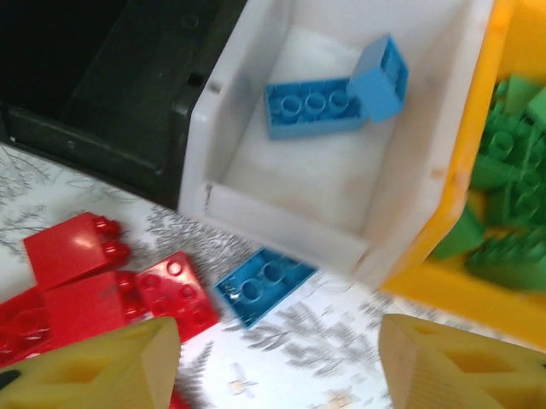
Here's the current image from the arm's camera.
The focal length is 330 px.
If the camera swivels sideways, in which direction, right or left, is the orange-yellow container at x=472, y=128 lost before it is ever centred?
left
Placing a thin print of this photo face down on a lightbox and looking down through the paper, which side would the black container at x=128, y=94 appear on: left or right?
right
